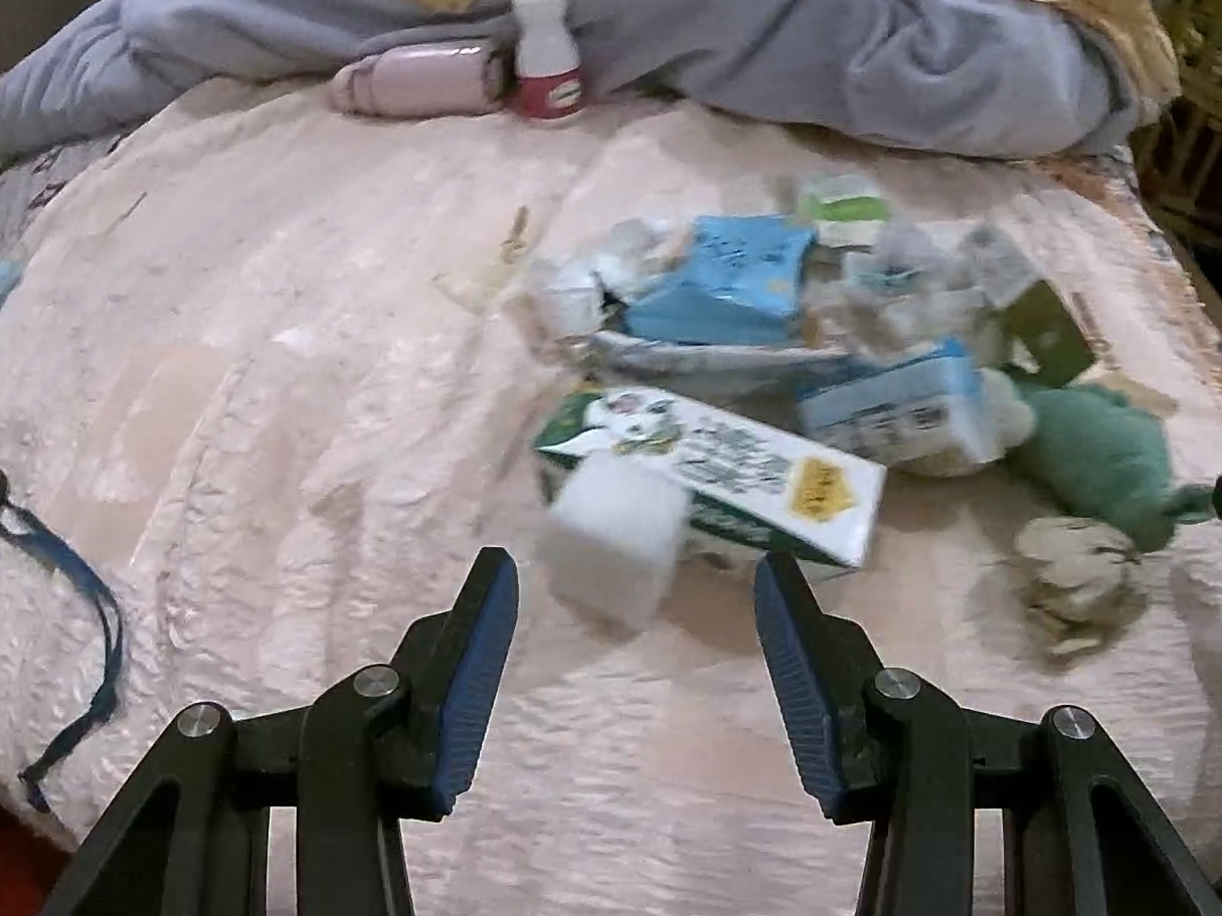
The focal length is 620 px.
**Question:** How wide must the gripper open to fit around the white foam block in metres? Use a full sentence.
**Answer:** To fit around the white foam block, the fingers should spread 0.040 m.

**Question:** distance camera the white foam block
[metres] Use a full sentence.
**Answer:** The distance between the lens and the white foam block is 0.173 m.

